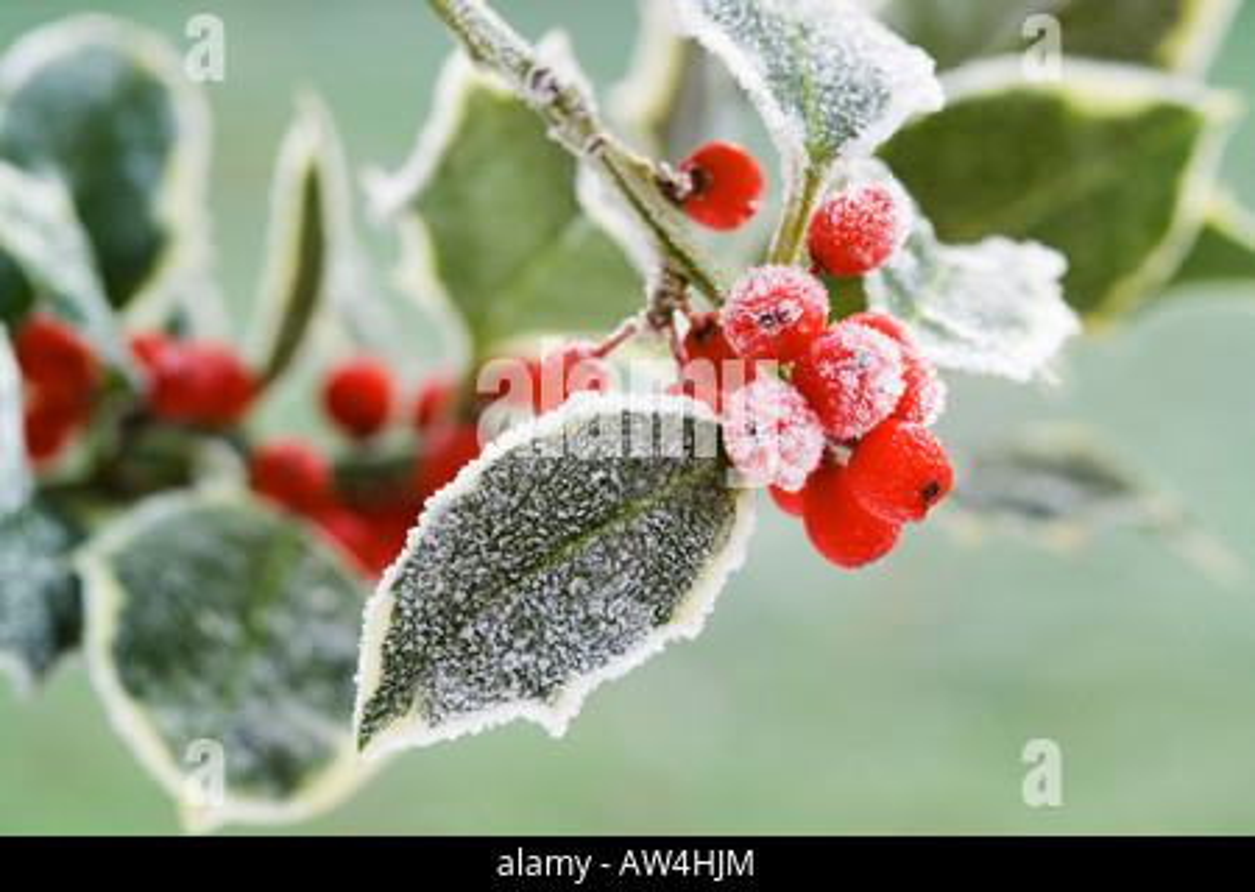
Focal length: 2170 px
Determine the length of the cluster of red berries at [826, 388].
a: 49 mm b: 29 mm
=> b
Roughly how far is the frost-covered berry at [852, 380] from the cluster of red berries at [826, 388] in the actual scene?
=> 3 mm
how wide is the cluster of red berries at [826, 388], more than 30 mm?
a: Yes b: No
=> b
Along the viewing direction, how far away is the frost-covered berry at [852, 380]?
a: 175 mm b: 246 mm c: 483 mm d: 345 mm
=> a
